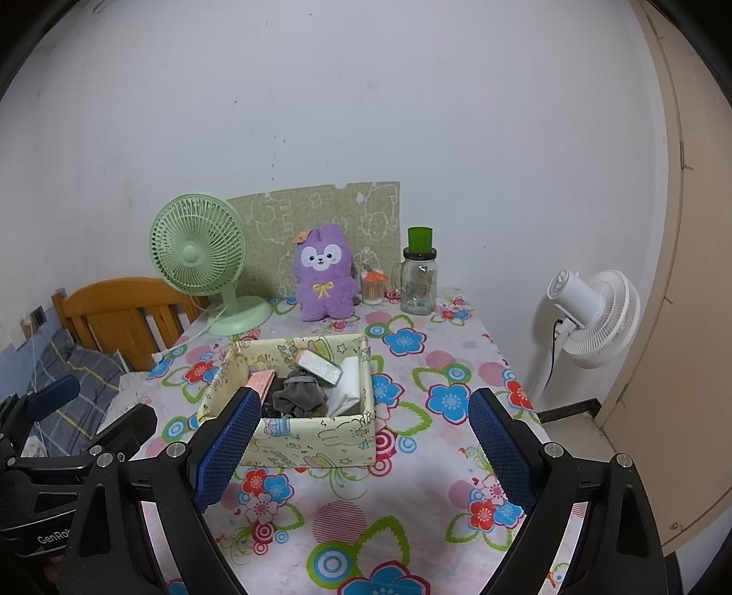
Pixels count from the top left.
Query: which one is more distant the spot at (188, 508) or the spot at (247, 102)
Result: the spot at (247, 102)
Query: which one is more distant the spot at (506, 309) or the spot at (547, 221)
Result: the spot at (506, 309)
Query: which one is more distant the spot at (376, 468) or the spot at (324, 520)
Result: the spot at (376, 468)
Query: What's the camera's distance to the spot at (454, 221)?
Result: 26.0 inches
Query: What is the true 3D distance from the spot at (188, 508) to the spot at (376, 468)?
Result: 11.9 inches
